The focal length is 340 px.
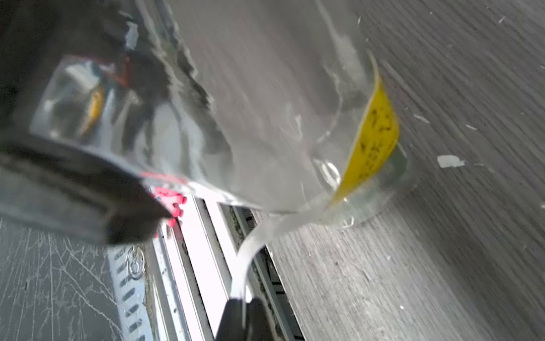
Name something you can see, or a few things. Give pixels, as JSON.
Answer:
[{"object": "glass", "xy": [253, 51]}]

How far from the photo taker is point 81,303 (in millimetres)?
314

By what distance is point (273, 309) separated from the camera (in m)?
0.221

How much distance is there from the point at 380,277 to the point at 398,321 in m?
0.019

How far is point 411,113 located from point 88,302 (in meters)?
0.302

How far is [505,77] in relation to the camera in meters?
0.166

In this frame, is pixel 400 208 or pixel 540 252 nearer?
pixel 540 252

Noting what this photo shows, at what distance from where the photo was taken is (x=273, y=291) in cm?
22.2

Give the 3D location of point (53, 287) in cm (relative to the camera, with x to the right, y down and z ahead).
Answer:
(-22.1, 10.8, 34.2)

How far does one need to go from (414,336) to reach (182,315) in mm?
153

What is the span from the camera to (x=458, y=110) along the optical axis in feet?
0.573

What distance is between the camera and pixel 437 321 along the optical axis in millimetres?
173

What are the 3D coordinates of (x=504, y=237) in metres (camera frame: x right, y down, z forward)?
(0.101, 0.026, 0.162)

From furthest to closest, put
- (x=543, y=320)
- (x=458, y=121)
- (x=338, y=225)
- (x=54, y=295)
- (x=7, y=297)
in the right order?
(x=7, y=297) > (x=54, y=295) > (x=338, y=225) > (x=458, y=121) > (x=543, y=320)

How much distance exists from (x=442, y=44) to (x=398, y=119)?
0.143 ft

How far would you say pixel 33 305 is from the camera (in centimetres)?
35.8

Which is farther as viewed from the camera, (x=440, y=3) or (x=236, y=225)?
(x=236, y=225)

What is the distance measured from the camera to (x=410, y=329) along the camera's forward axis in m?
0.178
